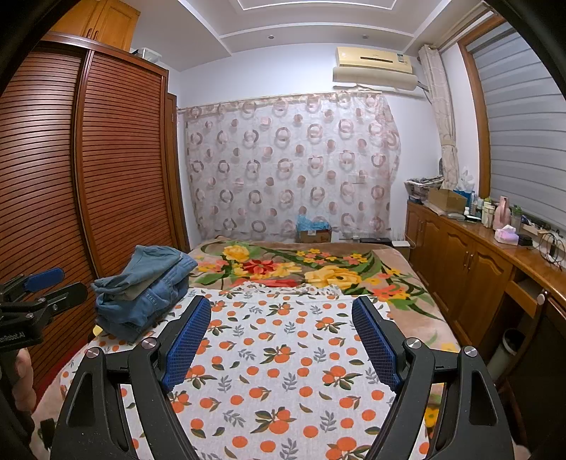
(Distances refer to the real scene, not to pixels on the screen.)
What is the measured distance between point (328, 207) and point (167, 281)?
6.382ft

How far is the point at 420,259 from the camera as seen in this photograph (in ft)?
5.92

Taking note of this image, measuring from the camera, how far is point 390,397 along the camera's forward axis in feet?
0.85

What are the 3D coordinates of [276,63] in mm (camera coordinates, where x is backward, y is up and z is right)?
(-1807, 1935, -40)

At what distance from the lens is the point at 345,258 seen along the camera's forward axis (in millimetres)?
1391

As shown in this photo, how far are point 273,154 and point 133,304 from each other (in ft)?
6.71

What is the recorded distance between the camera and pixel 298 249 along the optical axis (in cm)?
156.3

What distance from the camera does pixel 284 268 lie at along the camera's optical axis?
1306 mm

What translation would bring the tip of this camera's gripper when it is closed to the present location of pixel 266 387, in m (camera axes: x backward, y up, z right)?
(-0.184, -0.201, -0.024)

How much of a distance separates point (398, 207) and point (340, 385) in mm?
2242

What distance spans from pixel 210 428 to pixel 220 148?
2429 mm

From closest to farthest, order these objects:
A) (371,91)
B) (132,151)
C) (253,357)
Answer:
(253,357) < (132,151) < (371,91)

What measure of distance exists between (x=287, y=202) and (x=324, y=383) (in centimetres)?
207.9

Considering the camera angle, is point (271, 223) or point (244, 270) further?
point (271, 223)

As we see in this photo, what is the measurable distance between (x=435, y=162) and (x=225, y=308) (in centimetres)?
248.8

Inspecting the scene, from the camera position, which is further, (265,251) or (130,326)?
(265,251)

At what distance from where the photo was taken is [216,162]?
7.401 feet

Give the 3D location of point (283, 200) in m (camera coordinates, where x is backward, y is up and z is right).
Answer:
(-2.281, 0.455, 0.027)

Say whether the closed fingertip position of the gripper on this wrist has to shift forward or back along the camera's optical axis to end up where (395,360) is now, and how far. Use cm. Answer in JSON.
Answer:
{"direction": "back", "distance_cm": 5.5}

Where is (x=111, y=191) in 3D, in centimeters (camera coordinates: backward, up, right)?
(-88.6, 27.3, -87.8)

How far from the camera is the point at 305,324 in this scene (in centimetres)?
46.4

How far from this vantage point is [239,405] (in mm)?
278

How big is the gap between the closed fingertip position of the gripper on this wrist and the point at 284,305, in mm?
421

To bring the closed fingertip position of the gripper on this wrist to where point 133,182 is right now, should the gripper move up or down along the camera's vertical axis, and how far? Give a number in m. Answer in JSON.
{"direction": "up", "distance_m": 0.393}

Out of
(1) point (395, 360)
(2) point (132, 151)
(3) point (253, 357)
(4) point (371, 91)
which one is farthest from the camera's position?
(4) point (371, 91)

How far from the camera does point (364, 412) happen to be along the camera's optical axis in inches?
9.61

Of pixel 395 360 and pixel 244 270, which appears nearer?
pixel 395 360
